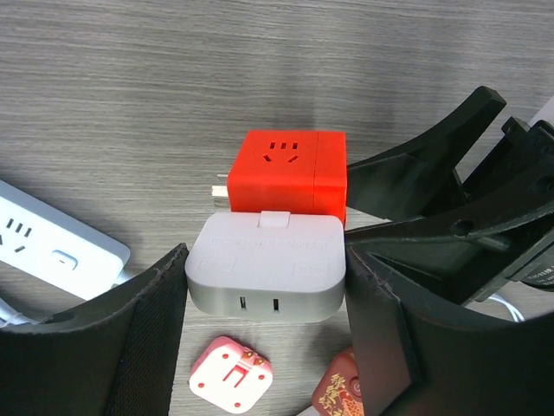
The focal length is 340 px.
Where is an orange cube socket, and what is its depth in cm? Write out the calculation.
Pixel: (283, 171)
Opposite edges: (230, 171), (346, 177)
Size in pixels = √((346 − 230)² + (177 − 171)²) = 116 px
Physical size ≈ 5.6 cm
Depth = focal length × physical size / size in pixels = 340 × 5.6 / 116 = 16.4 cm
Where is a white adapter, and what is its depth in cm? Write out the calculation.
Pixel: (266, 266)
Opposite edges: (186, 261), (344, 270)
Size in pixels = √((344 − 186)² + (270 − 261)²) = 158 px
Physical size ≈ 6.0 cm
Depth = focal length × physical size / size in pixels = 340 × 6.0 / 158 = 12.9 cm
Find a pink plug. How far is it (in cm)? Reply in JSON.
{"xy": [231, 376], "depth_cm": 30.0}
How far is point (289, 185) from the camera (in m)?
0.159
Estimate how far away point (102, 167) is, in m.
0.260
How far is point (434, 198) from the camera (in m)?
0.224
